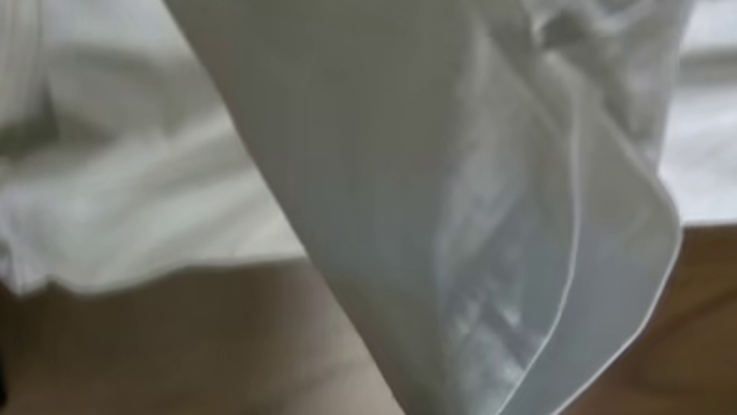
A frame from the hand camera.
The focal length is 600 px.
In the real scene, pixel (563, 37) and pixel (273, 371) are separated by 20.0 cm, point to point.
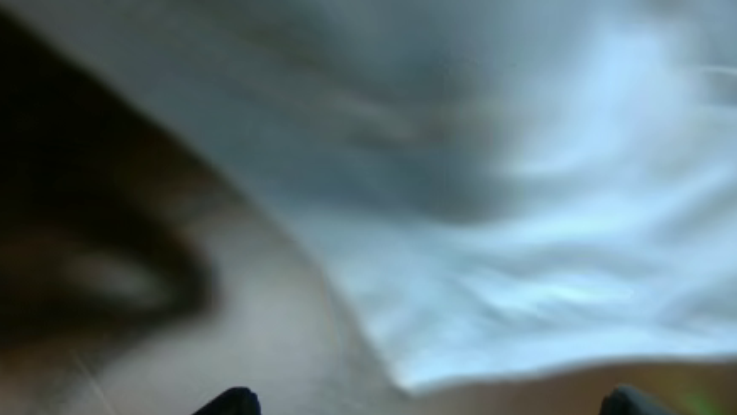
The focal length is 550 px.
In the real scene, pixel (614, 122) and pixel (493, 9) are separated by 4.8 cm, point to point.
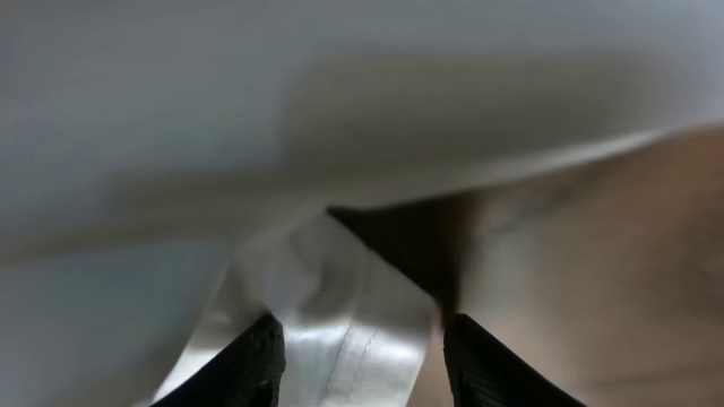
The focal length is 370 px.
In the real scene, pixel (638, 162) and pixel (299, 148) are separated by 6.8 cm, point to point.
